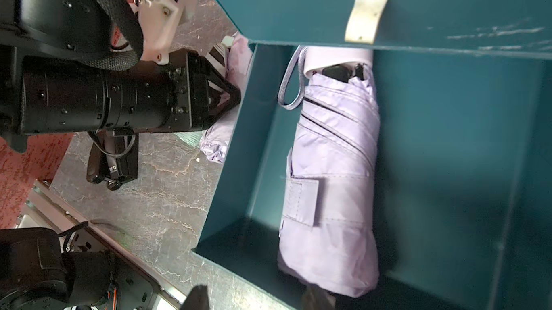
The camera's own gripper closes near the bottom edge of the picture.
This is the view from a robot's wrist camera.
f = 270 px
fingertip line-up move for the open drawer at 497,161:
0.158 m to the right; 0.002 m up
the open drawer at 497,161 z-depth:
0.176 m
